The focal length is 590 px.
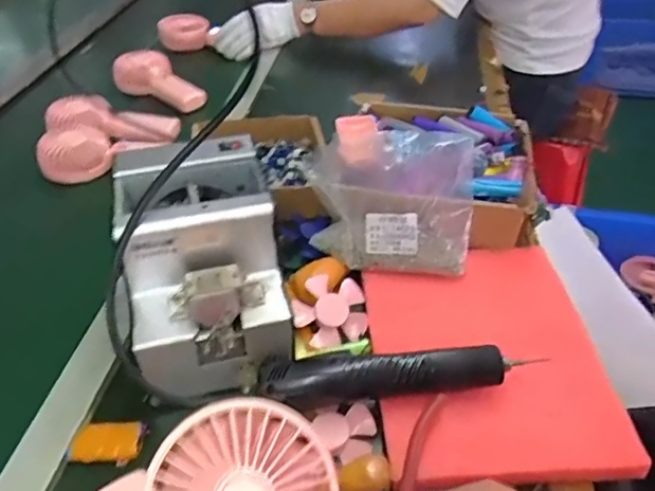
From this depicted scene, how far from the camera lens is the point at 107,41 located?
5.077 feet

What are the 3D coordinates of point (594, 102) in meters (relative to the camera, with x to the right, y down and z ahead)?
(0.560, -0.301, 1.233)

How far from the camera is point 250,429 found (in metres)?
0.279

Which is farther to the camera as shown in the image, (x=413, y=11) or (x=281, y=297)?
(x=413, y=11)

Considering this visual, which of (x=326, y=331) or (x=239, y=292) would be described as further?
(x=326, y=331)

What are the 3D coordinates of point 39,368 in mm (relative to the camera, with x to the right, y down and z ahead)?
(-363, 156, 741)

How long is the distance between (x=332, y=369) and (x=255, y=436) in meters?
0.187

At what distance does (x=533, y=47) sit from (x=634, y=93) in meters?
1.162

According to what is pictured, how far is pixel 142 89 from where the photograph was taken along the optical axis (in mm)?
899

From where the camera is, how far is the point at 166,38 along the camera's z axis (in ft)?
3.365

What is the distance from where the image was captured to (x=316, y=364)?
0.474 m

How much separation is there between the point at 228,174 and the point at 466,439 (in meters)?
0.298

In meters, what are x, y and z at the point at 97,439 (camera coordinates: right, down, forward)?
(-0.178, 0.150, 0.454)

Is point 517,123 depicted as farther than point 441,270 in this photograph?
Yes

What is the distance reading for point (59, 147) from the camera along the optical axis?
0.738 meters

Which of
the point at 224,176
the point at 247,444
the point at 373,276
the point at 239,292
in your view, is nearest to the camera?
the point at 247,444

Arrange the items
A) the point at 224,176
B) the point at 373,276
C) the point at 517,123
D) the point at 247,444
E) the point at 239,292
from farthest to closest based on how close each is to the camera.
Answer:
the point at 517,123 > the point at 373,276 > the point at 224,176 > the point at 239,292 > the point at 247,444

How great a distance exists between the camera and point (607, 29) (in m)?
1.772

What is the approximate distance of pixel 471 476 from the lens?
0.430 metres

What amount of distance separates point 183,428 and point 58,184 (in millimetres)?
573

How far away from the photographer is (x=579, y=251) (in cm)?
83.7

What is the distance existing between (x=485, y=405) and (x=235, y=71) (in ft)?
2.578

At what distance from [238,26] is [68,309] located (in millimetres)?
551
